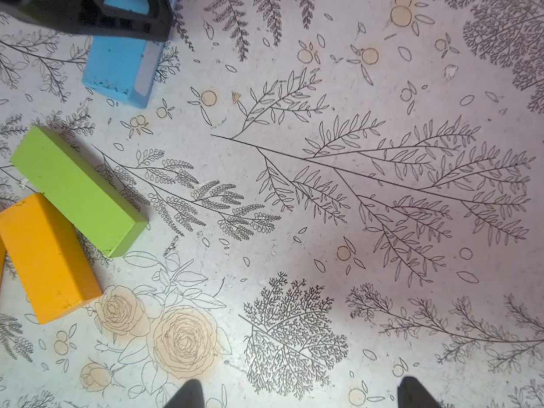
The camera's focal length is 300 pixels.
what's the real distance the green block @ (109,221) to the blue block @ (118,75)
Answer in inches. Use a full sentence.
The straight-line distance between the green block @ (109,221) and the blue block @ (118,75) is 2.7 inches.
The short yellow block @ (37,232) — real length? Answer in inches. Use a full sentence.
The real-world length of the short yellow block @ (37,232) comes to approximately 2.4 inches.
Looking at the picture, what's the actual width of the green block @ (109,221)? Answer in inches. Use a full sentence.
The green block @ (109,221) is roughly 1.1 inches across.
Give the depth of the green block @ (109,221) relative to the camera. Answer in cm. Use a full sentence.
From the viewpoint of this photo, the green block @ (109,221) is 15.5 centimetres away.
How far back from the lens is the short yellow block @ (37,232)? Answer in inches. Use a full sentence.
Looking through the camera, the short yellow block @ (37,232) is about 6.2 inches away.
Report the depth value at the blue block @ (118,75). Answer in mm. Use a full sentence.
From the lens, the blue block @ (118,75) is about 150 millimetres away.
